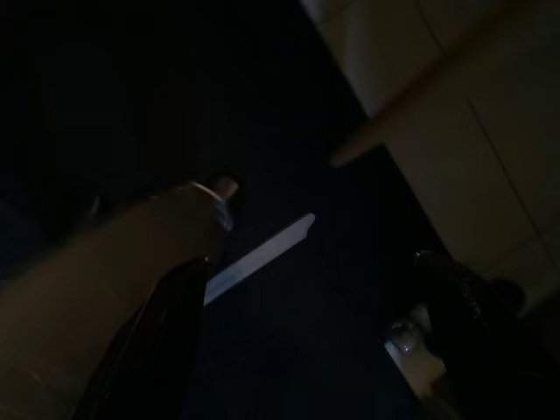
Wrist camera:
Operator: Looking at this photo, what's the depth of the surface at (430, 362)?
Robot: 24.7 inches
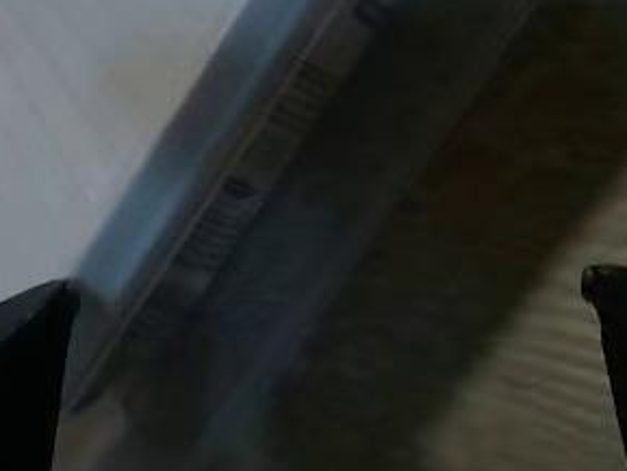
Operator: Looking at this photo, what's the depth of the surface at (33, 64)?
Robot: 6.4 inches
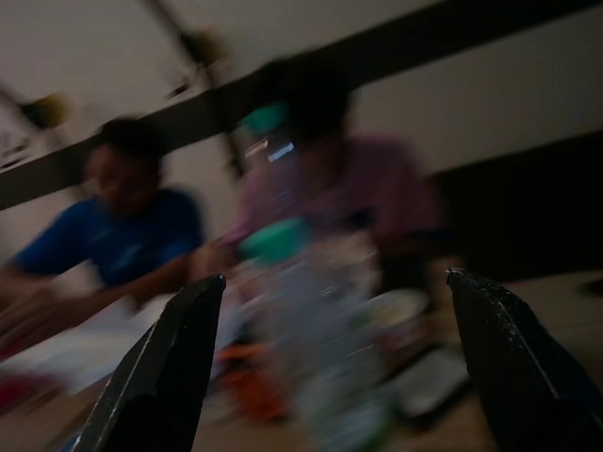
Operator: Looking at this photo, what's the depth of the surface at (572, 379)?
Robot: 2.6 inches
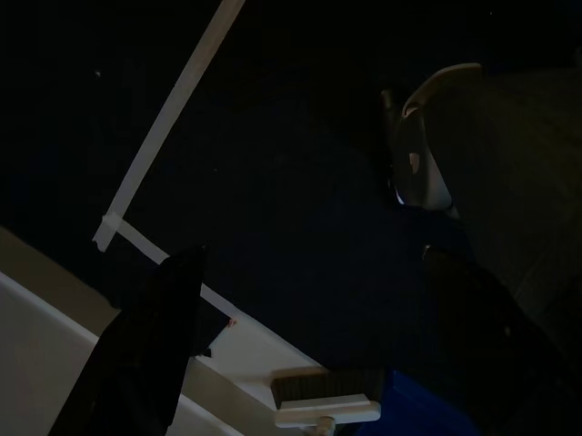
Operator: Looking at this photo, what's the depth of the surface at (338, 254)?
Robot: 27.2 inches
